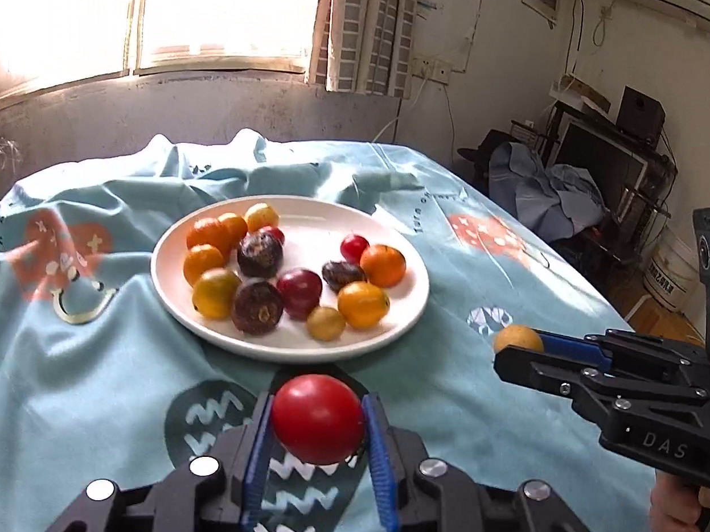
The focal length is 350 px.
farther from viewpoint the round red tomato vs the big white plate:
the big white plate
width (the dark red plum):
3.5 centimetres
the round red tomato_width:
3.0 centimetres
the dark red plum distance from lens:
27.4 centimetres
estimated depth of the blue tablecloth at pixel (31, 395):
18.8 centimetres
